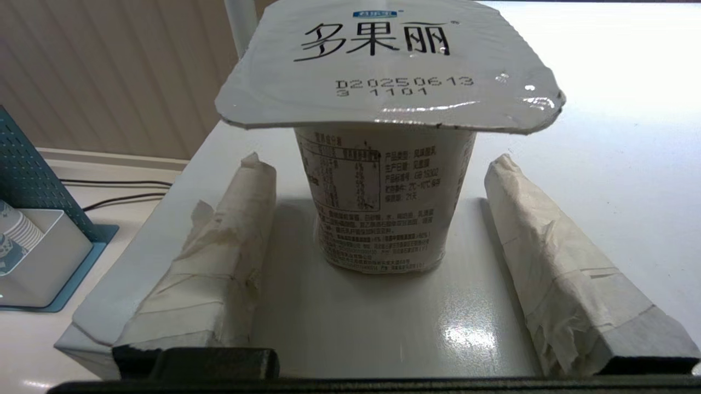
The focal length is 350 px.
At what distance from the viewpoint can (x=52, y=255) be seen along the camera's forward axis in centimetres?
61.2

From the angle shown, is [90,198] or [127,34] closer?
[127,34]

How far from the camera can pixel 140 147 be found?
2.780ft

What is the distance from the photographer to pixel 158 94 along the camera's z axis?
0.726m

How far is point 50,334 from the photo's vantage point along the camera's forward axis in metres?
0.587

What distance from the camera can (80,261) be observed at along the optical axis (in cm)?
66.8

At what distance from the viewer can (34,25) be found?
0.649 m

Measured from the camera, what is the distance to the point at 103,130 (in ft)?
2.690

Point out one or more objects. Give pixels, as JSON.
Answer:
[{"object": "small white yogurt cup", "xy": [383, 207]}]

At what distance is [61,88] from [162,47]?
0.952 ft

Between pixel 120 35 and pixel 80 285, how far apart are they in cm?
46.1

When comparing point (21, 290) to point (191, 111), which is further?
point (191, 111)

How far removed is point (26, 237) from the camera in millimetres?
597

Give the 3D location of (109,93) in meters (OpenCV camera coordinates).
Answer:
(-0.503, -0.220, 0.741)

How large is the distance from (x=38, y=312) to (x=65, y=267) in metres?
0.082

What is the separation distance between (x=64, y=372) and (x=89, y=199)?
0.396 m

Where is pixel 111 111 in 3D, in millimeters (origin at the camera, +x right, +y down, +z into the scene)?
(-522, -191, 775)

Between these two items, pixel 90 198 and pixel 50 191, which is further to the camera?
pixel 90 198
